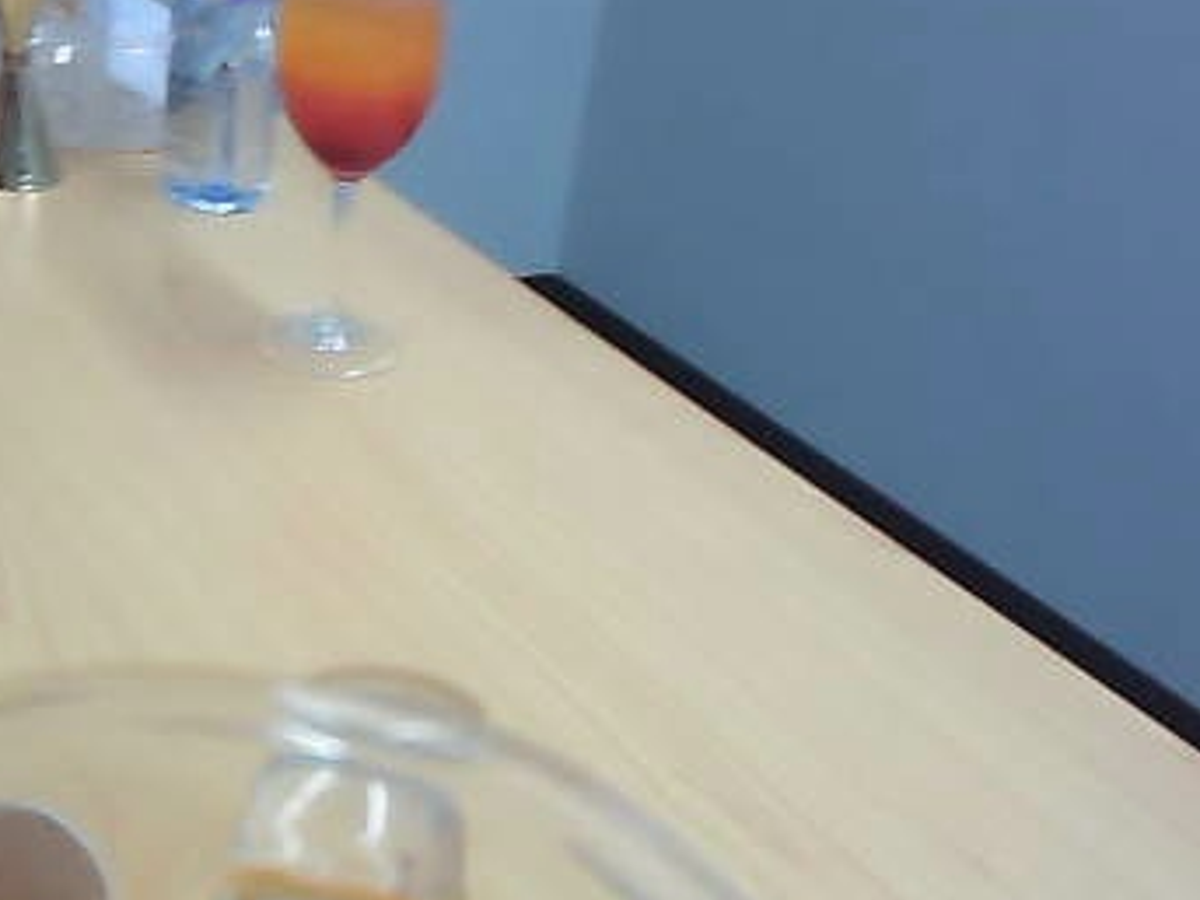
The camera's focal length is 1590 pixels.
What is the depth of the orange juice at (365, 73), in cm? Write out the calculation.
Physical span ≈ 7.1 cm
Opposite edges: (281, 73), (435, 73)
Apparent span = 435 - 281 = 154 px
Depth = focal length × physical span / apparent span = 1590 × 7.1 / 154 = 73.3 cm
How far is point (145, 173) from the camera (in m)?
0.992
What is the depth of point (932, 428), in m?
2.072
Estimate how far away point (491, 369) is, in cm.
81.4
